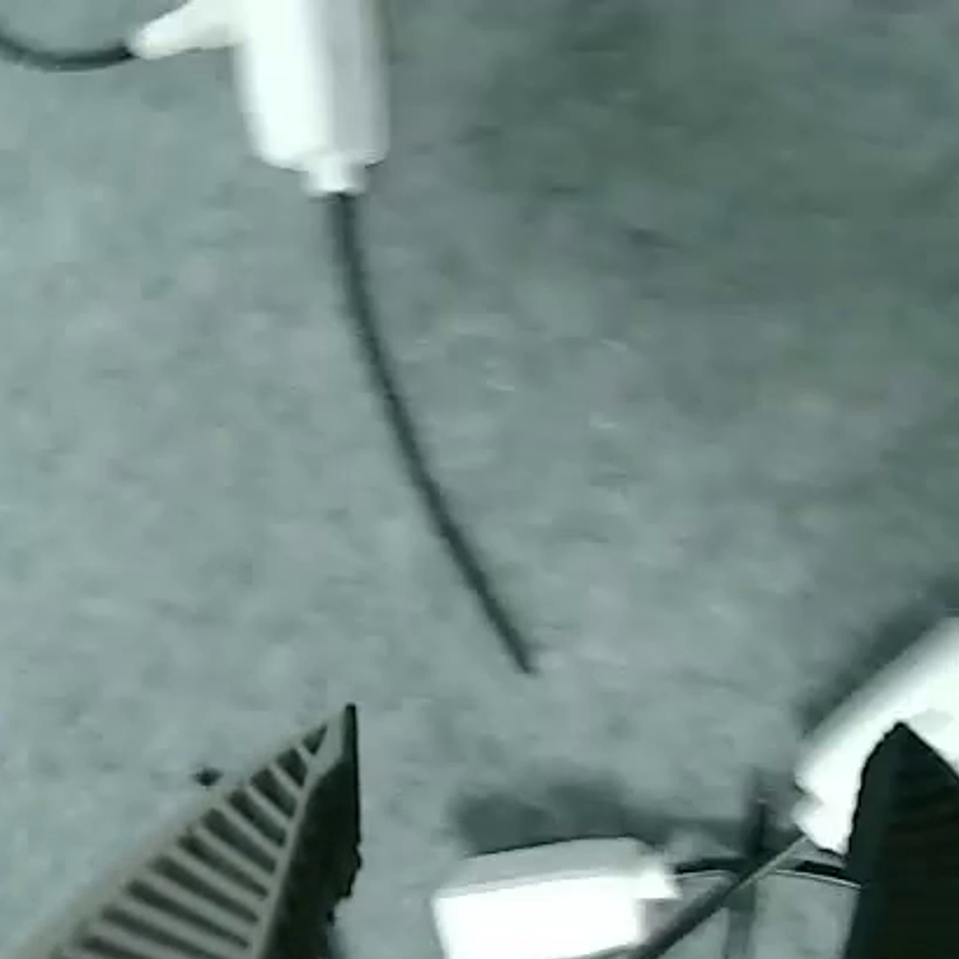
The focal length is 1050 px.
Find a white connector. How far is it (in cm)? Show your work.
Position in the image: (557, 901)
Edges: (435, 922), (675, 882)
Span in pixels = √((675 - 435)² + (922 - 882)²) = 243 px
Actual span ≈ 6.1 cm
Depth = focal length · actual span / span in pixels = 1050 · 6.1 / 243 = 26.4 cm
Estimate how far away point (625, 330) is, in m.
0.259
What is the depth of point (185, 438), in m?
0.308
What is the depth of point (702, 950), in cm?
27.6
